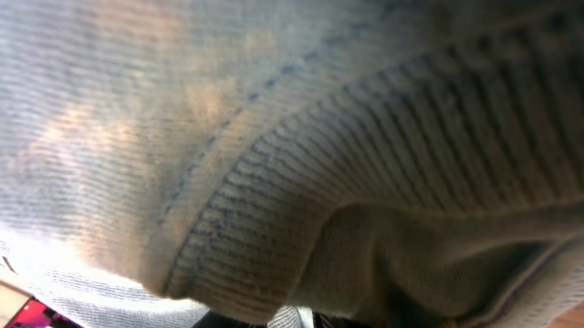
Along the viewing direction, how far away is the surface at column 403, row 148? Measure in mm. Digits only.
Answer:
61
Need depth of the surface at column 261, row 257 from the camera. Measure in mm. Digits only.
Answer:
68
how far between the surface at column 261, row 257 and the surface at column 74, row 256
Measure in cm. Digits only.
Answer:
5.9
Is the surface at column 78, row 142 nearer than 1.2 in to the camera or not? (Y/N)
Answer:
N
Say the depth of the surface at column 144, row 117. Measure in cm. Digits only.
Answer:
7.1
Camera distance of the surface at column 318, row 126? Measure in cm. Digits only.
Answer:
6.2
